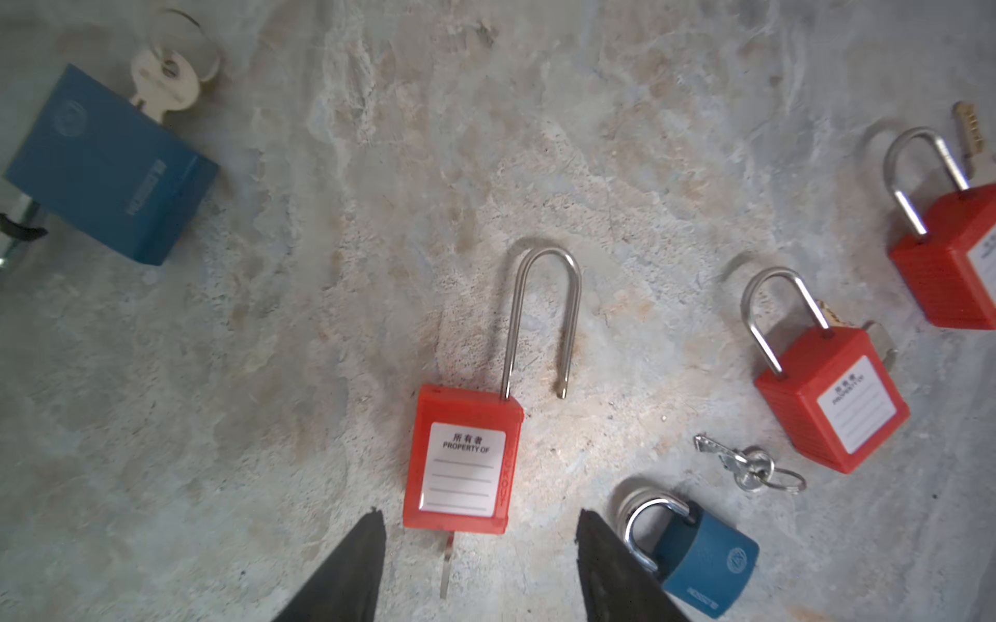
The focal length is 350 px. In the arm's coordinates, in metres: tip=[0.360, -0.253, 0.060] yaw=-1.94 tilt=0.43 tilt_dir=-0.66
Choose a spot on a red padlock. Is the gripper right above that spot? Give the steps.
Red padlock: pixel (463, 457)
Going straight down, the gripper lands at: (465, 476)
Gap right in the image ≈ -0.002 m
Gap up in the image ≈ 0.007 m
Image right, in the arm's axes = (cos(yaw), sin(yaw)) = (cos(-1.94), sin(-1.94)) = (-0.361, -0.933)
Image up, in the arm's axes = (-sin(yaw), cos(yaw)) = (0.933, -0.361)
Move = gap right · image right + gap up · image up = -0.002 · (-0.361, -0.933) + 0.007 · (0.933, -0.361) = (0.007, -0.001) m
Goal = tip + move = (0.360, -0.253) + (0.007, -0.001) = (0.367, -0.254) m
Length of the move = √(0.007² + (-0.001)²) = 0.007 m
Lined up (within 0.02 m)? 0.007 < 0.02, so yes
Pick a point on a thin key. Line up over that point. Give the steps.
Thin key: pixel (446, 565)
Going straight down, the gripper lands at: (465, 476)
Gap right in the image ≈ -0.006 m
Gap up in the image ≈ -0.045 m
Image right, in the arm's axes = (cos(yaw), sin(yaw)) = (cos(-1.94), sin(-1.94)) = (-0.361, -0.933)
Image up, in the arm's axes = (-sin(yaw), cos(yaw)) = (0.933, -0.361)
Move = gap right · image right + gap up · image up = -0.006 · (-0.361, -0.933) + (-0.045) · (0.933, -0.361) = (-0.040, 0.022) m
Goal = tip + move = (0.360, -0.253) + (-0.040, 0.022) = (0.320, -0.231) m
Length of the move = √((-0.040)² + 0.022²) = 0.046 m
Lined up before moving (within 0.02 m)? 0.046 ≥ 0.02, so no
